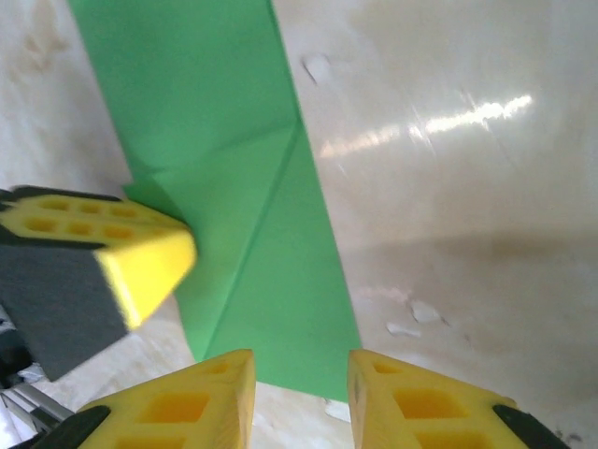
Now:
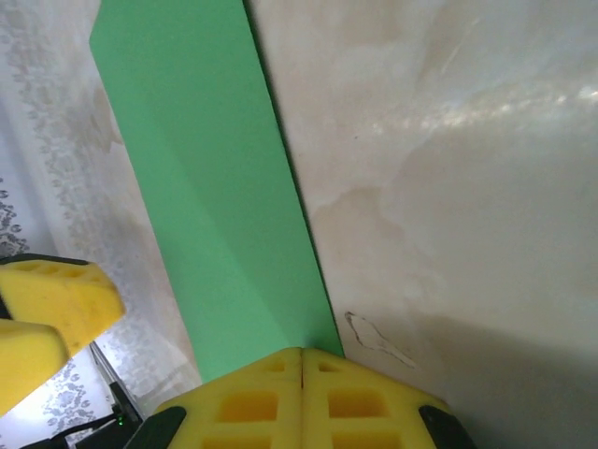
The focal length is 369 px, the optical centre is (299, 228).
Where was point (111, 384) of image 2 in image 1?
[31, 411]
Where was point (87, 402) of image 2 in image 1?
out of view
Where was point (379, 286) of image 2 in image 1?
[325, 15]
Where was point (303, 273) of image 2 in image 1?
[264, 49]
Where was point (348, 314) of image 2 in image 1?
[303, 62]
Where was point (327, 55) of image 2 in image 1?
out of view
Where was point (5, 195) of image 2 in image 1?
out of view
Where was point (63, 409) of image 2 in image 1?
out of view
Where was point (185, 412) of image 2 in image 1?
on the gripper
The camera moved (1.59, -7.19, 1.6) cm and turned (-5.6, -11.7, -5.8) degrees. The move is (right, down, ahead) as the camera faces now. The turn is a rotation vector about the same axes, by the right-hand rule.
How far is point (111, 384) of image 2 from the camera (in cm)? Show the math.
Same point in image 1: (31, 411)
Lens distortion: small
With the camera's turn undone = (31, 411) rotated by (5.6, 11.7, 5.8) degrees = (127, 330)
Disparity in y = 330 - 384 = -54 px
Pixels from centre = 330 - 228 = 102 px
Depth = (focal length * move down - pixels from centre * move ahead) / disparity = (369 * (-7.19) - 102 * 1.6) / (-54) = (-2653.11 - 163.2) / (-54) = -2816.31 / (-54) = 52.2 cm
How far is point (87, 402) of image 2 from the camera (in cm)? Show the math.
Same point in image 1: out of view, so can't triangulate
Estimated depth ≈ 70.0 cm
